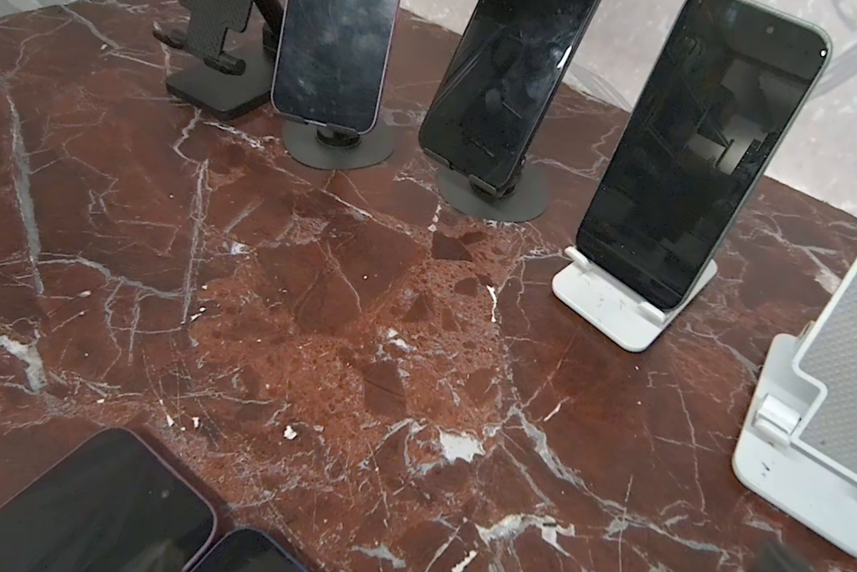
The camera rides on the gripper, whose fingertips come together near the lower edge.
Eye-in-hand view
Robot, is the purple phone under 50 cm from your finger tips? (Y/N)
Y

